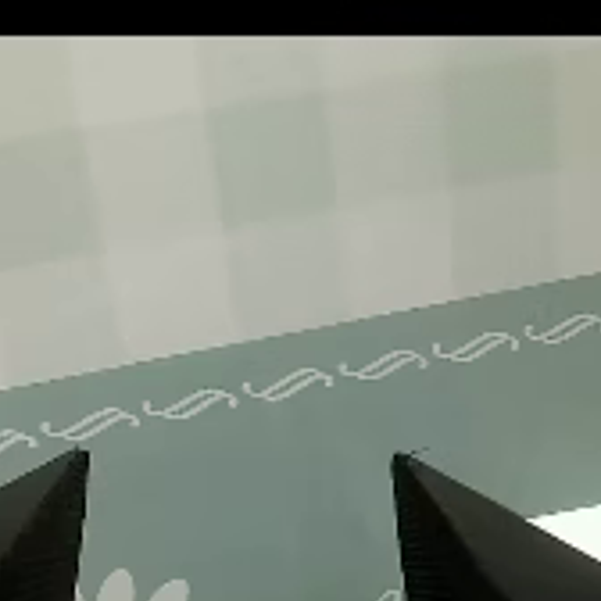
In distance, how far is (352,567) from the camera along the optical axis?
1.048 feet

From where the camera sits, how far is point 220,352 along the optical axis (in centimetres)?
28.9

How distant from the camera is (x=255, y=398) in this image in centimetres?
29.5

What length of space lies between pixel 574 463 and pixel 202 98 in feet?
0.64

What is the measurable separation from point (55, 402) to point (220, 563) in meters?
0.09

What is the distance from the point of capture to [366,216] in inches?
11.41

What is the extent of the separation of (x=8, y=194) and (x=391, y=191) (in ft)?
0.40

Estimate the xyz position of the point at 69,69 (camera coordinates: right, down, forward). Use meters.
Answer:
(-0.069, -0.069, 0.258)

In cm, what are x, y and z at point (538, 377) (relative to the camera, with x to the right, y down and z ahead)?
(8.7, 2.8, 31.9)

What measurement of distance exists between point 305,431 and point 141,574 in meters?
0.08

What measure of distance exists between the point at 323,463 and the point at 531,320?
90 millimetres

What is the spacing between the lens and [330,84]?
0.28m

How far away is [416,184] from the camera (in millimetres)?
291

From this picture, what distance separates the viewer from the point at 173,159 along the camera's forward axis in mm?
271

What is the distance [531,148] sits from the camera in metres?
0.30

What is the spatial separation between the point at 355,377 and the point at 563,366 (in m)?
0.08

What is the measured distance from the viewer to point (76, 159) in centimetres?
26.4

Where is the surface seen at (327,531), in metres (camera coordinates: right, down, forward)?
(0.010, 0.085, 0.313)
